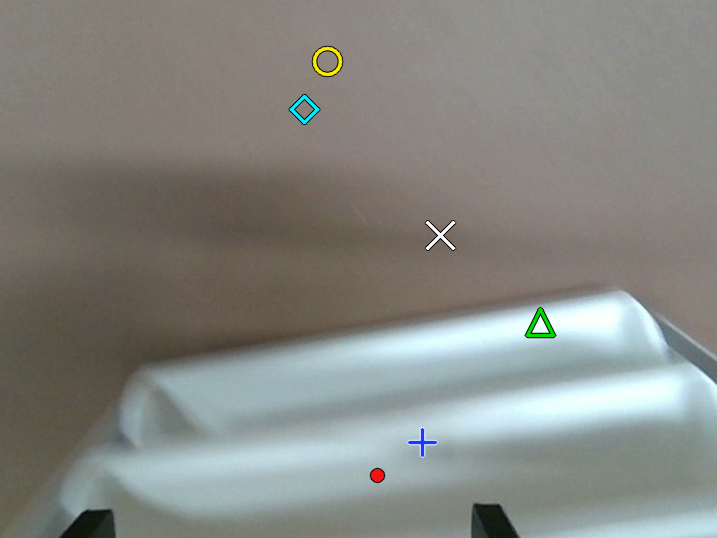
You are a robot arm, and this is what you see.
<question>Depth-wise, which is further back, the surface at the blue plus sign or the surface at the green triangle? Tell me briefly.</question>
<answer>The surface at the green triangle lies farther out.</answer>
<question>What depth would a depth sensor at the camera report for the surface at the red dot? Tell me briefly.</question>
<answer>About 23.7 cm.</answer>
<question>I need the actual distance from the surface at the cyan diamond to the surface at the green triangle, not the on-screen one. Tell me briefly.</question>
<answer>I get 15.0 cm.</answer>
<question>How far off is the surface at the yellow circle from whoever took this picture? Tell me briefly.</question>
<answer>Its depth is about 27.7 cm.</answer>
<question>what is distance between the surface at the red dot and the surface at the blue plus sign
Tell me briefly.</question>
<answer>They're about 2.3 cm apart.</answer>
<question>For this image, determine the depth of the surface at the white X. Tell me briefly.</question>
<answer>I'd estimate 30.0 cm.</answer>
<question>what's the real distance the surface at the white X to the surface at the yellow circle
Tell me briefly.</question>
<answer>Somewhere around 9.8 cm.</answer>
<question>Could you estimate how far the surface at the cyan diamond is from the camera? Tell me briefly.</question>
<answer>It's about 28.3 cm away.</answer>
